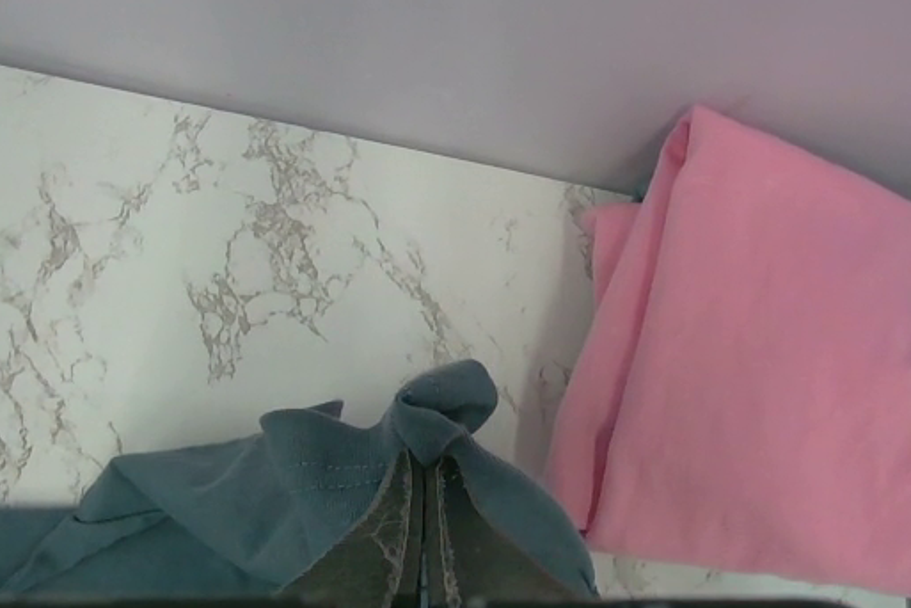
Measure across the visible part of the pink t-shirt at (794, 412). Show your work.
Real span ~ 18.1 cm
Edge pixels: (772, 573), (829, 165)
Span in pixels = sqrt((829 - 772)**2 + (573 - 165)**2) = 412 px
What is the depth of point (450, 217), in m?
0.36
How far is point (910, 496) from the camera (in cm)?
26.8
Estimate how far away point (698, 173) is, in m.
0.30
